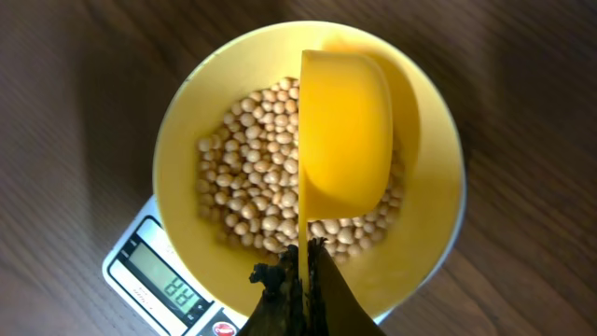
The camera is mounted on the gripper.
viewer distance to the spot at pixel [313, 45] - 0.126 m
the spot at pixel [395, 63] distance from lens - 0.118 m
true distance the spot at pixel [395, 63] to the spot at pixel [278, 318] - 0.101 m
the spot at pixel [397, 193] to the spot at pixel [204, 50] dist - 0.156 m
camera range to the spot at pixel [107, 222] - 0.215 m
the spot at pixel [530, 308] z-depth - 0.185 m
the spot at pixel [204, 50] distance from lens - 0.206 m
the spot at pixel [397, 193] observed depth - 0.144 m
